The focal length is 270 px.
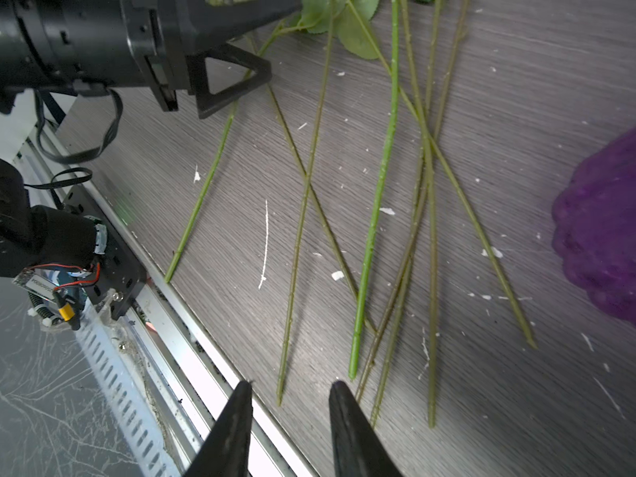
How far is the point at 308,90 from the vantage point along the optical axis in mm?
270

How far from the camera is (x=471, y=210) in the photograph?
7.95 inches

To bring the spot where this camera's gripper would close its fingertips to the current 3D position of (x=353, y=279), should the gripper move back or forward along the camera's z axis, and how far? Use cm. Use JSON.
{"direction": "forward", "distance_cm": 12.4}

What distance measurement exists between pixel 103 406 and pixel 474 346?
349mm

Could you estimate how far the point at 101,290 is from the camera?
28.3cm

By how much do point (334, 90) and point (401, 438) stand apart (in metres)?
0.273

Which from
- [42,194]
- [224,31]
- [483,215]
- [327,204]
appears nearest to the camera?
[224,31]

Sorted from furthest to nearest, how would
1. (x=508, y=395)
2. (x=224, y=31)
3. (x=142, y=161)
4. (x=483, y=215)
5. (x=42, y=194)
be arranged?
(x=42, y=194)
(x=142, y=161)
(x=483, y=215)
(x=508, y=395)
(x=224, y=31)

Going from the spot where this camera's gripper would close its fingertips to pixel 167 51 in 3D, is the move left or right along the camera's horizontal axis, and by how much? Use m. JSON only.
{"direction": "left", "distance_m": 0.079}

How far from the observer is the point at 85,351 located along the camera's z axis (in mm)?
281

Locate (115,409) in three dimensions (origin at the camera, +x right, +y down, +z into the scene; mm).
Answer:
(-207, 164, 253)

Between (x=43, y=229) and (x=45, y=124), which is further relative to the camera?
(x=45, y=124)

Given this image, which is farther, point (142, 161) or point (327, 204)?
point (142, 161)

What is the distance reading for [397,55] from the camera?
0.244m

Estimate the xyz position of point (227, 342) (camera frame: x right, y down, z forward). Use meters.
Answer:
(-0.084, 0.089, 0.238)

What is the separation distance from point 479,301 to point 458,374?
0.155ft

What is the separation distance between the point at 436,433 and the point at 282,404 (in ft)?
0.361

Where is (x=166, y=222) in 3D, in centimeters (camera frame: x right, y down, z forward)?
(-17.4, -1.8, 29.1)

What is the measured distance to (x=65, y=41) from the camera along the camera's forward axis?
0.481 ft

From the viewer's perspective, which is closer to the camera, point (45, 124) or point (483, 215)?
point (483, 215)

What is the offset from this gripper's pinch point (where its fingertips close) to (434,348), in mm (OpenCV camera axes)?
(89, 19, 98)

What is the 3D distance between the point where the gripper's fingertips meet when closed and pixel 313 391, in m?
0.129

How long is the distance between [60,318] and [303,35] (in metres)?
0.427

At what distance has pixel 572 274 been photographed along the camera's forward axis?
16.2cm

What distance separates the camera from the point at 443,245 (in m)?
0.203

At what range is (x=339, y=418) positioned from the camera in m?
0.081

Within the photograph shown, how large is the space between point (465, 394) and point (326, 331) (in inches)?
3.83
